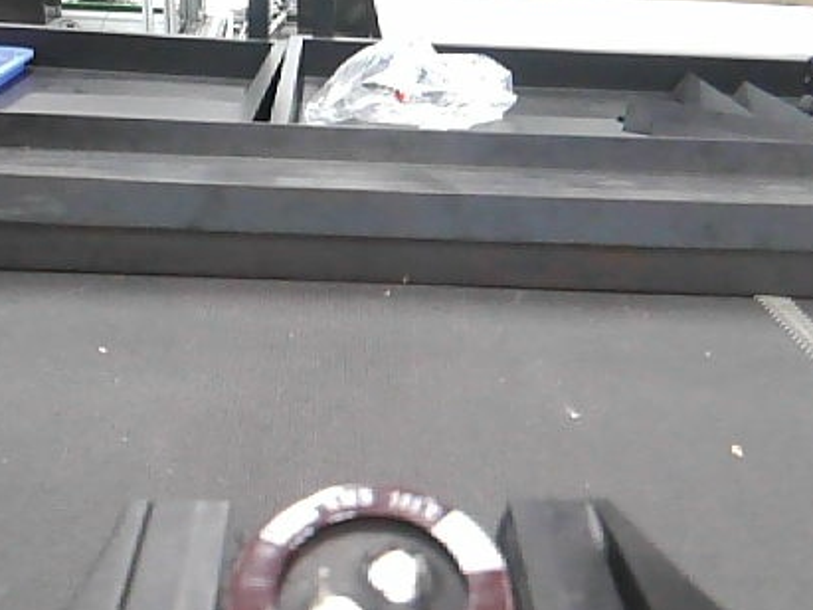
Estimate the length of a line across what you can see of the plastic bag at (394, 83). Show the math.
Actual size ≈ 26.9 cm
Edges: (326, 81), (510, 89)
Apparent size = √((510 − 326)² + (89 − 81)²) = 184 px
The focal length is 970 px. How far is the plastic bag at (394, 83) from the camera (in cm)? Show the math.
Depth = focal length × actual size ÷ apparent size = 970 × 26.9 ÷ 184 = 141.8 cm
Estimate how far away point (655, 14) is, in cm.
209.9
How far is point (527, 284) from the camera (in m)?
0.767
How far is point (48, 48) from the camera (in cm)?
168.0
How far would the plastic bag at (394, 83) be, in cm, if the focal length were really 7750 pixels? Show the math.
Depth = focal length × actual size ÷ apparent size = 7750 × 26.9 ÷ 184 = 1133.0 cm
